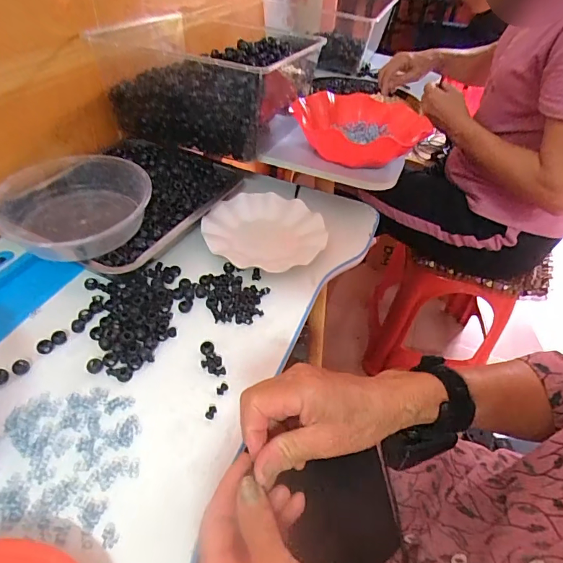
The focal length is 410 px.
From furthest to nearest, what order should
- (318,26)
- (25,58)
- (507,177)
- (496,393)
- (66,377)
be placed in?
(318,26)
(507,177)
(25,58)
(66,377)
(496,393)

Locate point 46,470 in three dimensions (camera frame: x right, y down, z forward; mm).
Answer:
(-207, 167, 361)

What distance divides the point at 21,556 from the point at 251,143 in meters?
0.541

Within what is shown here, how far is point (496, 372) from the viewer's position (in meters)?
0.363

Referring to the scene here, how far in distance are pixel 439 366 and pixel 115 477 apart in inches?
11.74

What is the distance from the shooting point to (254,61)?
0.697 meters

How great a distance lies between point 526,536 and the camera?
0.281m

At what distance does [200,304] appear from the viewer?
51.2 centimetres

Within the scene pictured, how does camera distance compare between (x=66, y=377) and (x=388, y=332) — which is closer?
(x=66, y=377)

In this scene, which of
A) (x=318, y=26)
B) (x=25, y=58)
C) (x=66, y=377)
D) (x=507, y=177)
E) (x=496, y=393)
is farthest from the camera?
(x=318, y=26)

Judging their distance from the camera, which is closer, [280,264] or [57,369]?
[57,369]

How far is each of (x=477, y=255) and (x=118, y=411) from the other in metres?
0.746

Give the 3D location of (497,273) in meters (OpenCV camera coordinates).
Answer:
(0.467, -0.018, 0.885)

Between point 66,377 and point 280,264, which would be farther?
point 280,264

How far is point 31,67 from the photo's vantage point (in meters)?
0.556

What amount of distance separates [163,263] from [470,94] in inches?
36.35

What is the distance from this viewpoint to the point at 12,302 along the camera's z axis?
1.673 feet

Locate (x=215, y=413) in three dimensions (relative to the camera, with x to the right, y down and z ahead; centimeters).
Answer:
(-6.7, 13.3, 41.3)

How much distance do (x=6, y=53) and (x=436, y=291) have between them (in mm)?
939

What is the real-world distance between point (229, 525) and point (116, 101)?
62.2 cm

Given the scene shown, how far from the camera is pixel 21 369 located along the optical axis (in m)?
0.427

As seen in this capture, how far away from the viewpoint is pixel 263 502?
0.286m

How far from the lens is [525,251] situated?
832mm
